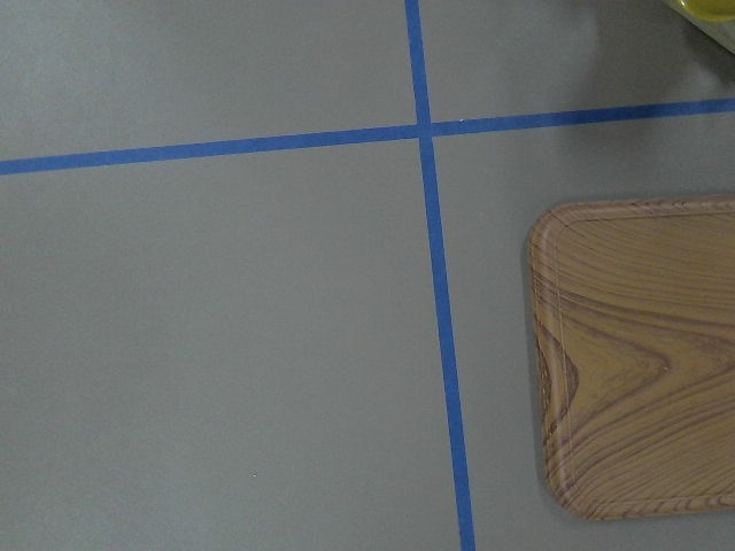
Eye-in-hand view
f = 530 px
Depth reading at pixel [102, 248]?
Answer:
37.7 centimeters
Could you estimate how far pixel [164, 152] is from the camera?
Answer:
38.0 centimeters
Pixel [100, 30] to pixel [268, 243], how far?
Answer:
19.6 centimeters
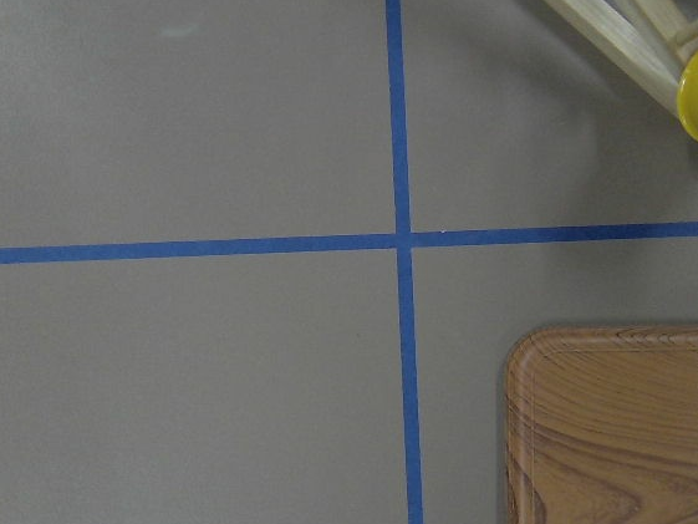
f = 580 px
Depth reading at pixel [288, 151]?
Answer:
38.5 centimeters
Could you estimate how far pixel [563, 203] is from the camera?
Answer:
38.9 centimeters
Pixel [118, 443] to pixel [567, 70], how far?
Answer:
39.0 centimeters
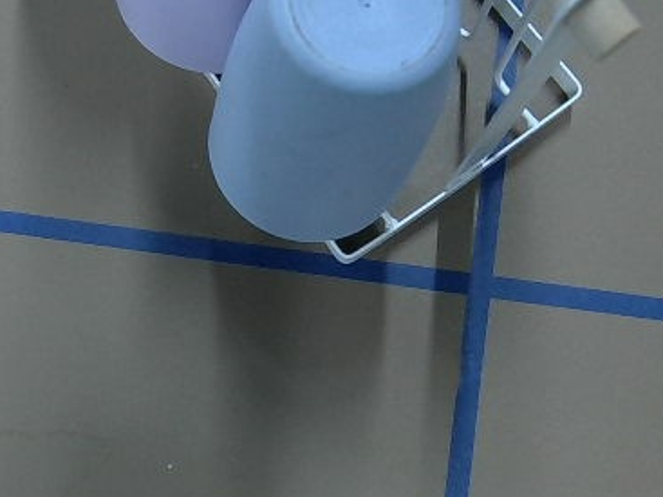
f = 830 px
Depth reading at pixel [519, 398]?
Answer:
37.3 centimeters
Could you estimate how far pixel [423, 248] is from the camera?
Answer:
38.3 centimeters
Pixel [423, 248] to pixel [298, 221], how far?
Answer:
10.0 centimeters
